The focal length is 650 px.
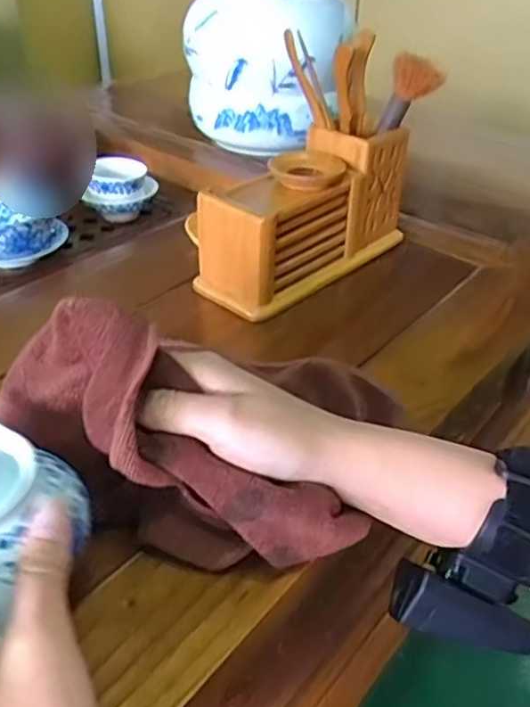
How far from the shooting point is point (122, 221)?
2.345 feet

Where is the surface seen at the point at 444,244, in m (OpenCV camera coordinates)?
(0.170, -0.103, 0.607)

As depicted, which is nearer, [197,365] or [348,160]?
[197,365]

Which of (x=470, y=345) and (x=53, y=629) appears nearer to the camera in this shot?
(x=53, y=629)

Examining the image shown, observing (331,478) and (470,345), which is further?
(470,345)

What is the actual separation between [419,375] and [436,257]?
19.0 centimetres

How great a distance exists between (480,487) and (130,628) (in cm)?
17.0

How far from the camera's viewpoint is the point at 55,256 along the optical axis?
0.665 metres

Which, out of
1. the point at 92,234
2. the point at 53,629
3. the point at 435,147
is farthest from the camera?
the point at 435,147

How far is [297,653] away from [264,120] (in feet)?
1.861

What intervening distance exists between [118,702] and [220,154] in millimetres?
673

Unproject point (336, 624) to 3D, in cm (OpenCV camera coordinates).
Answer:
(4.6, 17.6, 42.2)

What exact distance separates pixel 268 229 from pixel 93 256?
0.272m

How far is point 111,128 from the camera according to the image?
2.830 ft

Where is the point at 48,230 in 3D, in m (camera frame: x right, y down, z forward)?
(-0.207, -0.118, 0.619)

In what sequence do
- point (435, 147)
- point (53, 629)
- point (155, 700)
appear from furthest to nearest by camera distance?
point (435, 147) → point (155, 700) → point (53, 629)

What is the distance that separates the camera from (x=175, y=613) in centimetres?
28.9

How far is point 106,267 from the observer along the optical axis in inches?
24.71

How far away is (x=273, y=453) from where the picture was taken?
288 mm

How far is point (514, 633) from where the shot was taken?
316 millimetres

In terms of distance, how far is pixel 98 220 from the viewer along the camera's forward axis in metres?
0.708

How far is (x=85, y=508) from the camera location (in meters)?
0.273

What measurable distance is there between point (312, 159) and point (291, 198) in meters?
0.054
